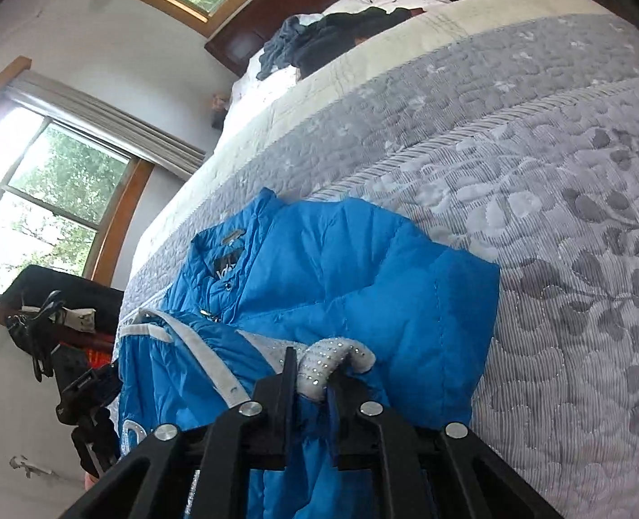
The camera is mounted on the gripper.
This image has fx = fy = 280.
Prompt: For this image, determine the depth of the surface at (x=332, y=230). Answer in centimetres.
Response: About 20.2 centimetres

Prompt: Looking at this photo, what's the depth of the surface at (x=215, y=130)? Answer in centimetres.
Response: About 241.3 centimetres

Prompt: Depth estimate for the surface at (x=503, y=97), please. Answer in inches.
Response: About 6.5 inches

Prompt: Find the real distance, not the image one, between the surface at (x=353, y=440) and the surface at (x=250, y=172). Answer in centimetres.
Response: About 39.4 centimetres

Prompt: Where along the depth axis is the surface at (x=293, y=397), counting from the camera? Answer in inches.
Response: About 3.3 inches

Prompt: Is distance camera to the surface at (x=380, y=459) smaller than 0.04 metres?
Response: No

